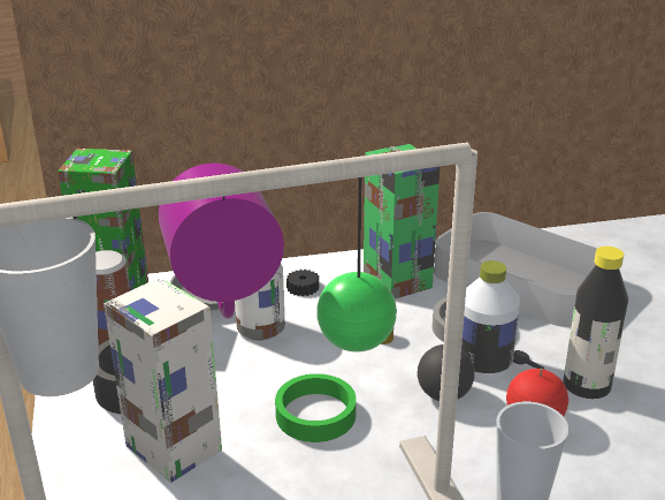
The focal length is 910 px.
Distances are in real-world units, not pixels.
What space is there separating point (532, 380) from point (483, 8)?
0.775m

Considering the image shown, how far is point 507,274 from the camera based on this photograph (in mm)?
1217

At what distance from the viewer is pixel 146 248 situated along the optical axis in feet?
5.322

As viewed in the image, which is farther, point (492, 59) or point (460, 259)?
point (492, 59)

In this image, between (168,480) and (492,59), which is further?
(492,59)

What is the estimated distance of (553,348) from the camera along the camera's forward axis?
3.788ft

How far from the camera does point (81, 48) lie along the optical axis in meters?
1.428

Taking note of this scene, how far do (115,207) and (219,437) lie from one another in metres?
0.395

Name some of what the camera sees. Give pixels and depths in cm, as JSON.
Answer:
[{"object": "bottle", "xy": [597, 327], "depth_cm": 101.8}, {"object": "cup", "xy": [527, 463], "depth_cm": 84.2}]

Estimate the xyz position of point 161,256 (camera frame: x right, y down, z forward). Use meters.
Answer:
(-0.307, 0.011, 1.637)

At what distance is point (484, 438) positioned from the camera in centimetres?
100.9

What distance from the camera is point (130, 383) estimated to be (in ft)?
3.054

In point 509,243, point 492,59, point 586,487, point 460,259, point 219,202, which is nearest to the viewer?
point 219,202

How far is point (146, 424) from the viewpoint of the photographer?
0.940 m

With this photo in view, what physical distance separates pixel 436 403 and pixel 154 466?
329 millimetres

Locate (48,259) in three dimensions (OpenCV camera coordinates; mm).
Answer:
(-212, 7, 682)

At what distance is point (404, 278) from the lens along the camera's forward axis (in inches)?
49.04

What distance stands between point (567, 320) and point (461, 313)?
1.396 ft
